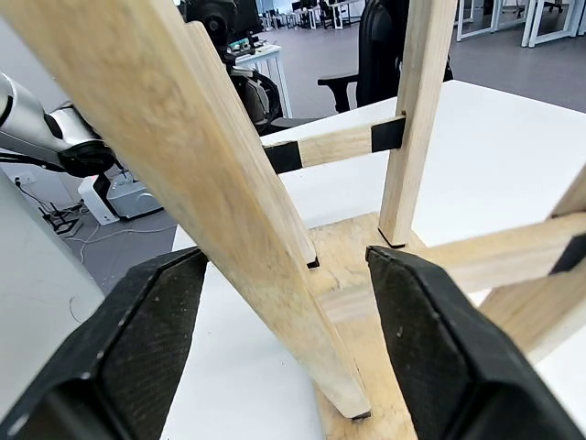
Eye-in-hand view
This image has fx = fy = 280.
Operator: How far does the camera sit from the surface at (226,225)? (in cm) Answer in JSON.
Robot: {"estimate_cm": 7.5}
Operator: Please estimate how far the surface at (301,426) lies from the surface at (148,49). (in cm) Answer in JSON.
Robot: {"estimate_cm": 22.8}
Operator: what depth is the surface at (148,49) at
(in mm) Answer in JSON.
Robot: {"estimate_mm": 55}
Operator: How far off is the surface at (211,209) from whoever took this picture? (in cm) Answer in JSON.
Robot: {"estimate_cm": 7.2}
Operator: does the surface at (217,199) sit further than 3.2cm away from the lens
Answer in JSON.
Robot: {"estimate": true}
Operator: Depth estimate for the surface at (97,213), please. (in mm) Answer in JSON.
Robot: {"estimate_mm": 1920}
